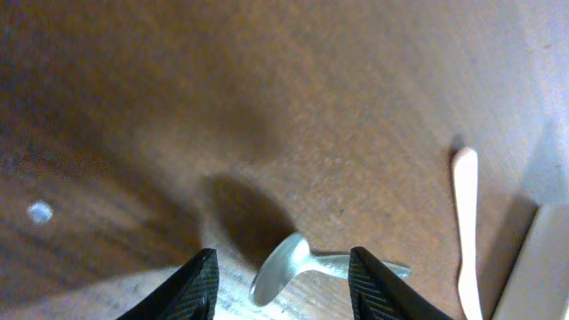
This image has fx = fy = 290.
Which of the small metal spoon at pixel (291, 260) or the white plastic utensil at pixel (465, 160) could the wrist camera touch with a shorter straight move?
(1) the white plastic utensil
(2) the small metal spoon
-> 2
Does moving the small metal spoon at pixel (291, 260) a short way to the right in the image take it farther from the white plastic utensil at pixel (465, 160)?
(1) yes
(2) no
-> 2
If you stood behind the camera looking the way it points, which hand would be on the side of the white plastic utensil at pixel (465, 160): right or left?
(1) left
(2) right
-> 2
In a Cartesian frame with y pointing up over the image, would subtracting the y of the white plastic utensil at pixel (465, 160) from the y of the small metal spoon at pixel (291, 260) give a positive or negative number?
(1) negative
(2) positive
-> 1
